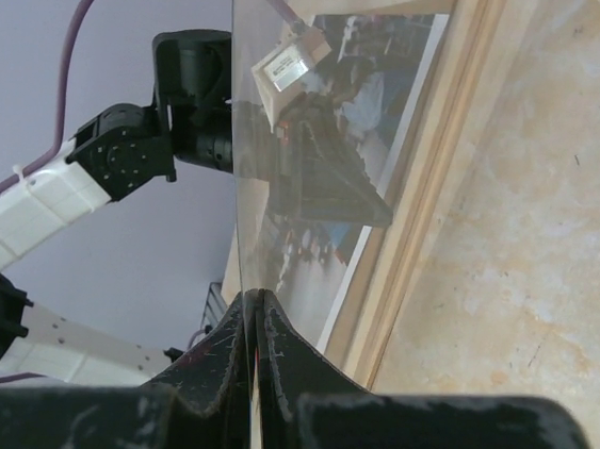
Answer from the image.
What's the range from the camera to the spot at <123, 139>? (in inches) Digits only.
15.0
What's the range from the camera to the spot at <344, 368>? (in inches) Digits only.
18.3
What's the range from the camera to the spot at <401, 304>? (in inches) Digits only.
16.4
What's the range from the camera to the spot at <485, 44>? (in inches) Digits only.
14.6
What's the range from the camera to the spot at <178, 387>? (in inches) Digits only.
2.8
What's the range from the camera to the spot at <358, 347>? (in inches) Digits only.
17.6
